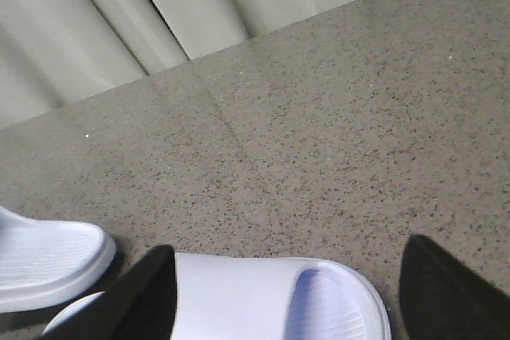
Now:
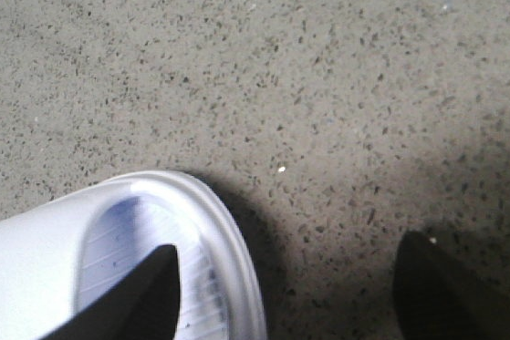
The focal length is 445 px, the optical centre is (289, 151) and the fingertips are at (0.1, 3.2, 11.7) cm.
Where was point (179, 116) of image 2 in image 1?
[342, 236]
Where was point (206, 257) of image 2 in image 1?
[358, 311]
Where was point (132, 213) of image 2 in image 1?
[310, 280]
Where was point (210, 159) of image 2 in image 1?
[358, 266]
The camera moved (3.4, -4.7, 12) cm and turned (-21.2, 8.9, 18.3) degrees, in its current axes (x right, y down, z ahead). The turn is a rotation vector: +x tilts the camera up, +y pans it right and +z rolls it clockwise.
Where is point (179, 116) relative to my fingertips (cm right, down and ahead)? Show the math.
Match in image 1: (342, 236)
Lens distortion: small
Without the rotation = (342, 236) rotated by (21.2, -8.9, -18.3) degrees = (271, 62)
Shift in x = 271 - 179 = 92 px
Pixels from centre = 271 - 289 = -18 px
Depth = (focal length * move right - pixels from centre * move ahead) / shift = (445 * 3.4 - (-18) * 12) / 92 = (1513 - (-216)) / 92 = 1729 / 92 = 18.8 cm
Right of the camera = (x - centre x) * depth / focal length = (179 - 289) * 18.8 / 445 = -4.6 cm
Down from the camera = (y - centre y) * depth / focal length = (116 - 151) * 18.8 / 445 = -1.5 cm
From the fingertips = (right, down, depth) - fingertips = (-4.6, -1.5, 18.8) - (0.1, 3.2, 11.7) = (-4.7, -4.7, 7.1) cm
If I closed now, would that point be between the fingertips? no
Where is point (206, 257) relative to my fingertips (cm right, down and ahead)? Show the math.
Match in image 1: (358, 311)
Lens distortion: small
Without the rotation = (358, 311) rotated by (21.2, -8.9, -18.3) degrees = (305, 124)
Shift in y = 124 - 257 = -133 px
Pixels from centre = 124 - 151 = -27 px
Depth = (focal length * move down - pixels from centre * move ahead) / shift = (445 * (-4.7) - (-27) * 12) / (-133) = (-2091.5 - (-324)) / (-133) = -1767.5 / (-133) = 13.3 cm
Right of the camera = (x - centre x) * depth / focal length = (206 - 289) * 13.3 / 445 = -2.5 cm
Down from the camera = (y - centre y) * depth / focal length = (257 - 151) * 13.3 / 445 = 3.2 cm
From the fingertips = (right, down, depth) - fingertips = (-2.5, 3.2, 13.3) - (0.1, 3.2, 11.7) = (-2.6, 0.0, 1.6) cm
If I closed now, would that point be between the fingertips? no
